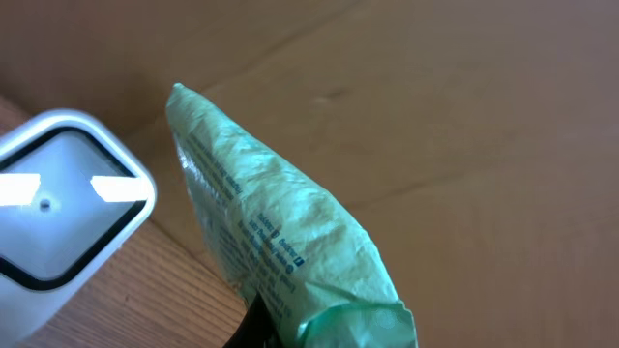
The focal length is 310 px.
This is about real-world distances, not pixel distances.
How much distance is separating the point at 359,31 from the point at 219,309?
0.312 meters

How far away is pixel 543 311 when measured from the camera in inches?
12.48

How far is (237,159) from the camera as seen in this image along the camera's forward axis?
0.088m

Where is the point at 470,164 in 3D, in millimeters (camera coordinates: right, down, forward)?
(117, -6, 223)

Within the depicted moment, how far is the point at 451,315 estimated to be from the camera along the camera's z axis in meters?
0.349

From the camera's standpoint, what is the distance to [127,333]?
260 millimetres

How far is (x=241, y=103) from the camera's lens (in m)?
0.222

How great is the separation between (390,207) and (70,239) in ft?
0.734

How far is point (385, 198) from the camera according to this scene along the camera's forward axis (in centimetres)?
25.6

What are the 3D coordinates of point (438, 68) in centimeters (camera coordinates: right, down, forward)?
(7.8, -6.2, 18.6)

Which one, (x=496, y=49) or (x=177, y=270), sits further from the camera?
(x=177, y=270)

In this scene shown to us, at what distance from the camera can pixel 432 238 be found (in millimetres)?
276

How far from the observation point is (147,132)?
252mm

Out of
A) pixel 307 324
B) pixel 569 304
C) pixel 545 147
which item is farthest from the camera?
pixel 569 304

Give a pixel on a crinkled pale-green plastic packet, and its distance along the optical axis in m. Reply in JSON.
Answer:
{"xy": [271, 246], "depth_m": 0.073}

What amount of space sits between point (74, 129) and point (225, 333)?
25.8cm

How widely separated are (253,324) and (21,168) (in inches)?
7.38

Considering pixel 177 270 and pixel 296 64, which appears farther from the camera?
pixel 177 270
